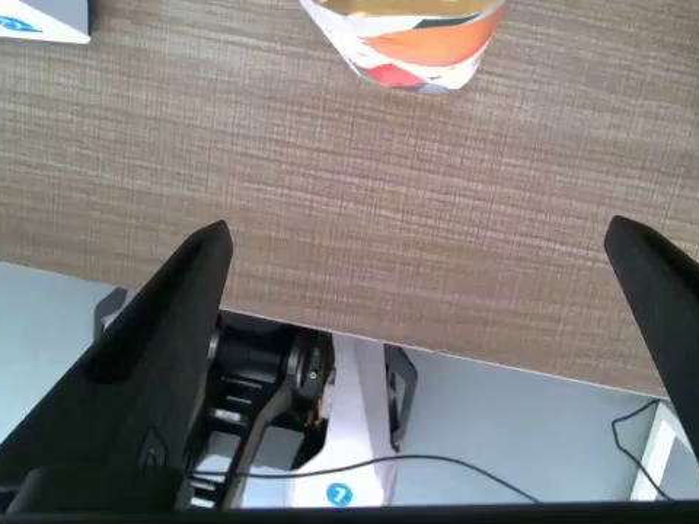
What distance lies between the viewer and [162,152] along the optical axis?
24.0 centimetres

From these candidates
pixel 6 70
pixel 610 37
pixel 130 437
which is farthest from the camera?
pixel 6 70

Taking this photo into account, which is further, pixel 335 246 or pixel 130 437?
pixel 335 246

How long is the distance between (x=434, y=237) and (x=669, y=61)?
12.4 centimetres

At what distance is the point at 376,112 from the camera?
21.7 centimetres

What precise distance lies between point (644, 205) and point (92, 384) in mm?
217

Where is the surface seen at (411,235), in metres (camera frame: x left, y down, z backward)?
(-0.030, -0.013, -0.223)

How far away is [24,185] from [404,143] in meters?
0.200

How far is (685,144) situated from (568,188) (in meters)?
0.051

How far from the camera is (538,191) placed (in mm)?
209

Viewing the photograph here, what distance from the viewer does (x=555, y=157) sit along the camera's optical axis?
0.205 meters

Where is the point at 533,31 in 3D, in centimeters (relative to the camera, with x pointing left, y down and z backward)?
(-8.0, -10.0, -19.9)

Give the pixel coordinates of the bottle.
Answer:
(409, 35)

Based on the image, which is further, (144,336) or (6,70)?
(6,70)

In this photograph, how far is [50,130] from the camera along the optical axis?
0.249 metres

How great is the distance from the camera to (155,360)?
80 mm

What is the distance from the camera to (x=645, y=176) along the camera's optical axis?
0.654 ft

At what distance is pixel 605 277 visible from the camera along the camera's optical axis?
0.688ft
